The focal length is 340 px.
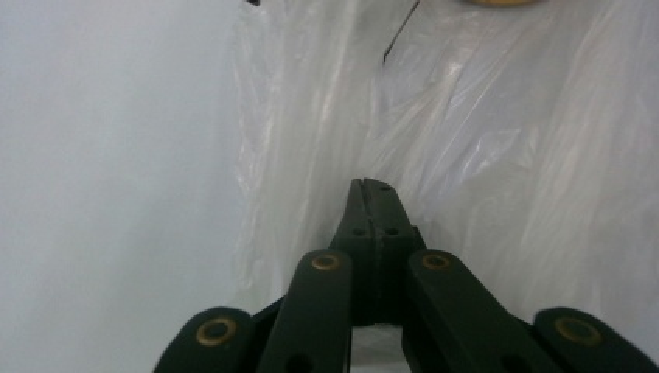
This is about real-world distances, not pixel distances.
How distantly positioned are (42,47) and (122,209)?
90mm

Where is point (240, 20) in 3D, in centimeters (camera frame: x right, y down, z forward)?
(-4.0, -7.5, 15.1)

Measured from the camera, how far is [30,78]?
0.15 metres

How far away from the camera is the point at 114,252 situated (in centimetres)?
13.6

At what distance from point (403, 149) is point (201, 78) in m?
0.09

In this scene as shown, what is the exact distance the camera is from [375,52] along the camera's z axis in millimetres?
159

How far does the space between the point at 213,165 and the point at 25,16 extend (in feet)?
0.41

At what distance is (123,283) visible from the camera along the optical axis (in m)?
0.13

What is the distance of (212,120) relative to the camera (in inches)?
5.67

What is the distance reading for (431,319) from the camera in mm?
61

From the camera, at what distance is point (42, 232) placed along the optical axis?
142 mm

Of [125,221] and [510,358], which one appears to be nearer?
[510,358]

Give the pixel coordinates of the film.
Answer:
(484, 156)

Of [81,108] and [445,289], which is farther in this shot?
[81,108]

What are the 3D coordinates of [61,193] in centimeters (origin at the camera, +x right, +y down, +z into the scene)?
(-11.5, 0.3, 14.4)

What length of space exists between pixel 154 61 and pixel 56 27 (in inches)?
2.25

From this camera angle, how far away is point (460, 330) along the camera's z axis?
0.176 ft
